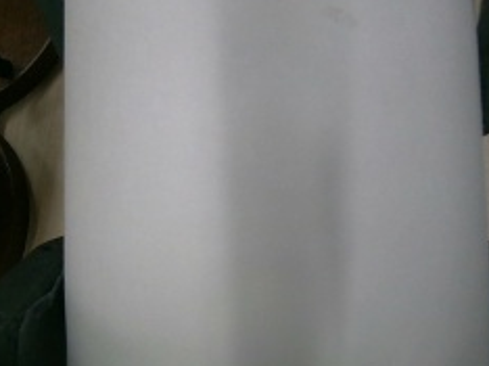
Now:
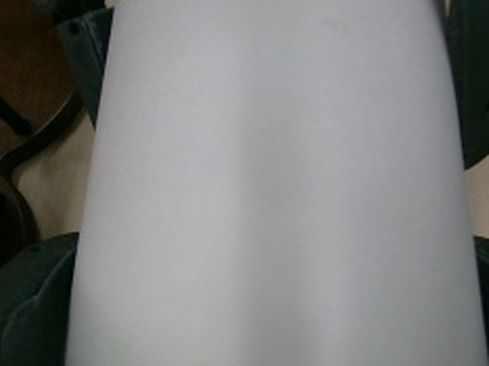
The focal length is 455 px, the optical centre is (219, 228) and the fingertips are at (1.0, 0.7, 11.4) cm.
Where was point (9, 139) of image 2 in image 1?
out of view
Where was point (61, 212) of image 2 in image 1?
[52, 164]
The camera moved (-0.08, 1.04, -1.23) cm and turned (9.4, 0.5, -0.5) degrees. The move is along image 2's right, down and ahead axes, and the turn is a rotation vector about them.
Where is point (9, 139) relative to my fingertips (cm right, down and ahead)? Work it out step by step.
Same point in image 1: out of view, so can't triangulate
Depth ≈ 20.7 cm
Right of the camera = (x - centre x) · depth / focal length = (9 - 219) · 20.7 / 455 = -9.6 cm
Down from the camera = (y - centre y) · depth / focal length = (139 - 228) · 20.7 / 455 = -4.0 cm
Offset = (right, down, depth) - fingertips = (-9.6, -4.0, 20.7) - (1.0, 0.7, 11.4) = (-10.6, -4.7, 9.3) cm
Is that point where the fingertips would close? no
